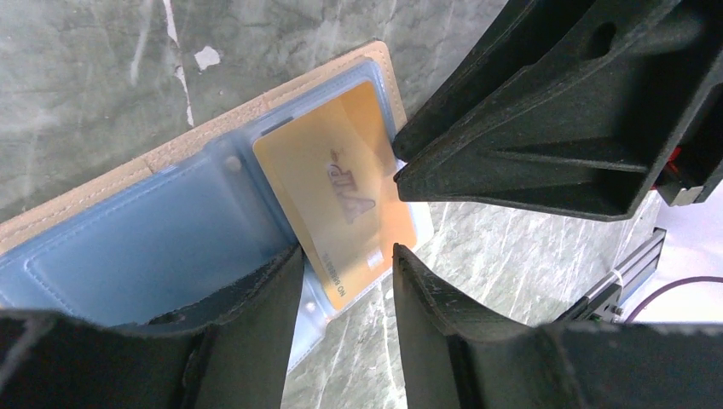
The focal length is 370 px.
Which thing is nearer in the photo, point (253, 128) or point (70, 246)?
point (70, 246)

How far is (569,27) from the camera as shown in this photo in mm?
120

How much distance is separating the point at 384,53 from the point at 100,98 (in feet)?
0.340

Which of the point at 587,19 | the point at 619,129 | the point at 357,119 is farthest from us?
the point at 357,119

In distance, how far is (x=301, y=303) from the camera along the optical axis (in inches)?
6.25

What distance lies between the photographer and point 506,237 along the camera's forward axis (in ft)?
0.858

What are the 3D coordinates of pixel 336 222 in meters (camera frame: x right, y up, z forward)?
(-0.010, -0.007, 0.151)

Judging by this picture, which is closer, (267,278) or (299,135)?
(267,278)

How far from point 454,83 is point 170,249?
0.115 metres

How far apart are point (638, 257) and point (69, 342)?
2.101 ft

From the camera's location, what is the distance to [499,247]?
260 millimetres

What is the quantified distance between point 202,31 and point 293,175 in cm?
5.4

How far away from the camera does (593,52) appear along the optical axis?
0.305 feet

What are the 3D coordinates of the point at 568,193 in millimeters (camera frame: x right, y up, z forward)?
(75, 5, 133)

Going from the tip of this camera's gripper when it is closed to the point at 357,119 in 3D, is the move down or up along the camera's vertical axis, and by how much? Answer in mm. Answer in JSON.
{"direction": "up", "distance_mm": 52}

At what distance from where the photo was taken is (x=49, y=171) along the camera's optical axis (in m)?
0.098

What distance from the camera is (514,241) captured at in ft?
0.891

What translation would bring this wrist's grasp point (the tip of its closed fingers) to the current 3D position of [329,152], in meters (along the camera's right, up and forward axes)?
(-0.006, 0.038, -0.007)

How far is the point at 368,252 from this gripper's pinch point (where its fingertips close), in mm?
20

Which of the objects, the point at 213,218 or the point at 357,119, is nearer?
the point at 213,218

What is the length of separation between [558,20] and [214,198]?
0.128 meters

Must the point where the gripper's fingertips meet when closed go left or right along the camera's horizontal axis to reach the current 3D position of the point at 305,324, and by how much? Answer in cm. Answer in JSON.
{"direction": "left", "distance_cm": 1.9}

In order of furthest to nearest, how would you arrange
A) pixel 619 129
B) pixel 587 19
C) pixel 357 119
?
pixel 357 119
pixel 619 129
pixel 587 19

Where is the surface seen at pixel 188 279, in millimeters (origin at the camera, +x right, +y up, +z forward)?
(-58, -25, 124)

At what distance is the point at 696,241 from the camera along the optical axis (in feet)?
1.803

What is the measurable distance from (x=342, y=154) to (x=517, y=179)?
0.067 meters

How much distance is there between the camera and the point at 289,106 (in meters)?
0.134
